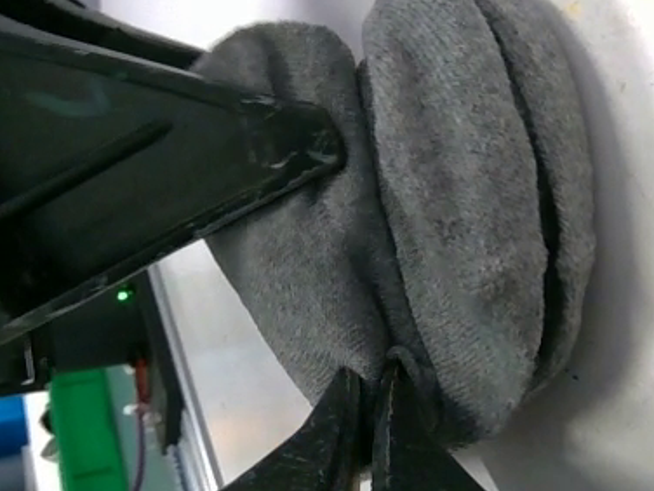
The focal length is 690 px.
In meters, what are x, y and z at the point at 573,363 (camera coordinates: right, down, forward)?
(0.041, 0.019, 0.109)

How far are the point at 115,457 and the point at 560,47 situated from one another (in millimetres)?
758

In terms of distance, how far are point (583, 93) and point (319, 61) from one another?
0.055 metres

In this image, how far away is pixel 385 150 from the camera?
4.57 inches

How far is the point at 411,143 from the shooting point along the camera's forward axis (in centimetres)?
11.2

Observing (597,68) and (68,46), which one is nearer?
(597,68)

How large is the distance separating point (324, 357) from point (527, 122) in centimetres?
6.2

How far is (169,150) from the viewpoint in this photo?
144 mm

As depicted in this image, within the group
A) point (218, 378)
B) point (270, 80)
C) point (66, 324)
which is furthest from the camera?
point (66, 324)

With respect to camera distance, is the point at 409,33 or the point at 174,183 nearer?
the point at 409,33

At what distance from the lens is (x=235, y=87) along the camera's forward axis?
0.454 ft

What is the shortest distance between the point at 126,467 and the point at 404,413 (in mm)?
726

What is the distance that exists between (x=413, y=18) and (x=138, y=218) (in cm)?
7.2

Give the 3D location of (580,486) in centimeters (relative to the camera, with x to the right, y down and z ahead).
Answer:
(4.2, 4.0, 10.8)

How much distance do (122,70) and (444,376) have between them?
3.38 inches

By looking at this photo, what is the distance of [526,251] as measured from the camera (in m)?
0.102

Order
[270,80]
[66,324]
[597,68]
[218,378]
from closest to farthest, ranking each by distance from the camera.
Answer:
1. [597,68]
2. [270,80]
3. [218,378]
4. [66,324]

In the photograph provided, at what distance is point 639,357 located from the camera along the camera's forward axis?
0.311 feet

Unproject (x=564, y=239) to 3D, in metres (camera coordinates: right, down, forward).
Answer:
(0.037, -0.001, 0.103)

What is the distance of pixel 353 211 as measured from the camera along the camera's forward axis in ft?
0.443

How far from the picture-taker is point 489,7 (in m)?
0.107

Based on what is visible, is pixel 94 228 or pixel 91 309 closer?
pixel 94 228

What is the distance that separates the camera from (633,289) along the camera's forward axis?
3.75 inches
